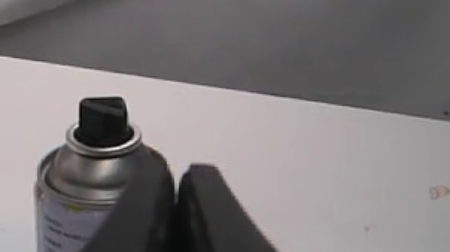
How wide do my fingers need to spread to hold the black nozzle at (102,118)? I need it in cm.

around 2 cm

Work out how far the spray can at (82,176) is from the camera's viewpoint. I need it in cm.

around 29 cm

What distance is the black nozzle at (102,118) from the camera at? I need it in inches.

around 12 in

